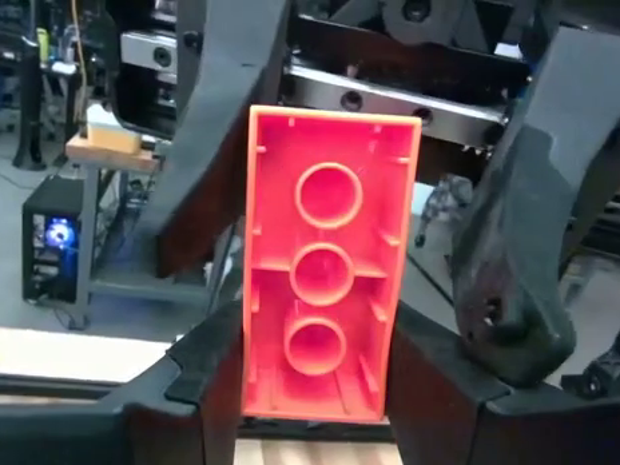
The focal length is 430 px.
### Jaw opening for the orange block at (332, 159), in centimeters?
My estimate is 3.1 centimeters.

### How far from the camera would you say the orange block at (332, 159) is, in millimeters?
85 millimeters from the camera.

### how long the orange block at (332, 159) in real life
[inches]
Estimated 2.4 inches.

